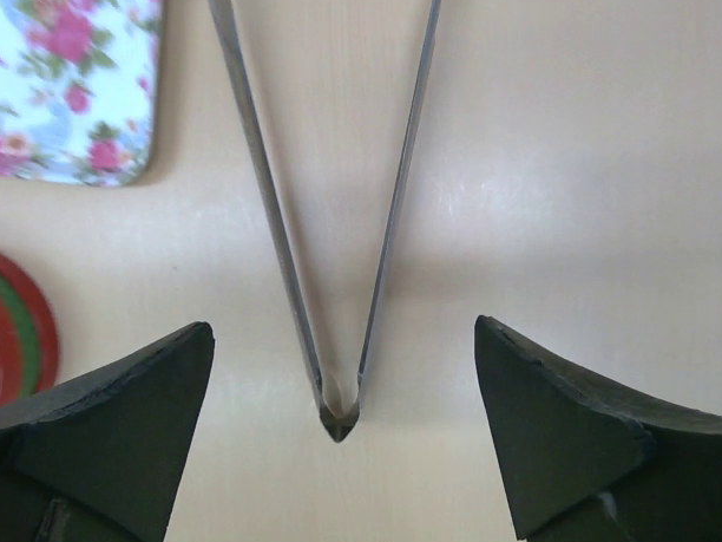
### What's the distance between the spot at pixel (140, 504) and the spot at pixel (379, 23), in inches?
About 8.4 in

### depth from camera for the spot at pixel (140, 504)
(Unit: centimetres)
About 10.1 cm

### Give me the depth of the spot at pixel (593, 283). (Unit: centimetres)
About 22.8 cm

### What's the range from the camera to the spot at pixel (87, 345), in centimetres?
About 25.3 cm

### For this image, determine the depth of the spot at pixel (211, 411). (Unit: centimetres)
About 25.2 cm

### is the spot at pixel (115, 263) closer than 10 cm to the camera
No

